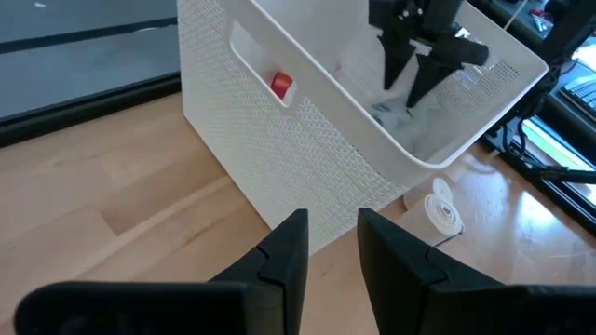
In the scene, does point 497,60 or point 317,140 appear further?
point 497,60

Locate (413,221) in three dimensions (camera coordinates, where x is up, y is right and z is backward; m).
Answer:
(-0.059, 0.127, -0.341)

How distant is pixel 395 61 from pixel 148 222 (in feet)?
1.206

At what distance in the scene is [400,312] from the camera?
70 mm

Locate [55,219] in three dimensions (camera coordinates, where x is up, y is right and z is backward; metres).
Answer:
(-0.046, -0.228, -0.277)

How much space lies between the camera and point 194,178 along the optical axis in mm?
355

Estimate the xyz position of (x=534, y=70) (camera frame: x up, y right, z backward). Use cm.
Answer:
(12.3, 28.7, -36.7)

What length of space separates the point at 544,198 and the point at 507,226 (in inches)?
7.12

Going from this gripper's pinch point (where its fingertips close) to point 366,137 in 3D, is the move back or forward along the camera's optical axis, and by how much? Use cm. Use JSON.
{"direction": "forward", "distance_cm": 7.7}

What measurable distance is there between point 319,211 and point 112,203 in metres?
0.213

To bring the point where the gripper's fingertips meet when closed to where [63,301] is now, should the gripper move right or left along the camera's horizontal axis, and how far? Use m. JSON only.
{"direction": "left", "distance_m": 0.038}

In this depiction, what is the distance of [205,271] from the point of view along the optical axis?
0.300 m

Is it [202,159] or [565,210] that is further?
[565,210]

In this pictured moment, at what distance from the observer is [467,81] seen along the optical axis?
40.0 centimetres

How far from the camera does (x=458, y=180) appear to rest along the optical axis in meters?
0.550

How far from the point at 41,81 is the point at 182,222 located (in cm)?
23.5

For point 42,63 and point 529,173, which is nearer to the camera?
point 42,63

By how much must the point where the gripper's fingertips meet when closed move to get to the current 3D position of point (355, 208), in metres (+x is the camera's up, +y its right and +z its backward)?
(-0.010, 0.031, -0.116)

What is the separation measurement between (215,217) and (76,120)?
0.630 feet

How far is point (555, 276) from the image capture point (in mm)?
495

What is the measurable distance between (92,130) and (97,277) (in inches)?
6.74

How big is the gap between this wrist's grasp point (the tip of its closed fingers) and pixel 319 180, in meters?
0.131

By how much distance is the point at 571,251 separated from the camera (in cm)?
55.0

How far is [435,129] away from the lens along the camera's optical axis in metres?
0.434

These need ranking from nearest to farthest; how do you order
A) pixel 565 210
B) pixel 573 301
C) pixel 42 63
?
pixel 573 301, pixel 42 63, pixel 565 210

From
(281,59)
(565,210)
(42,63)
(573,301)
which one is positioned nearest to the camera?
(573,301)

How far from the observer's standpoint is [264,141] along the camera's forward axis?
0.275 meters
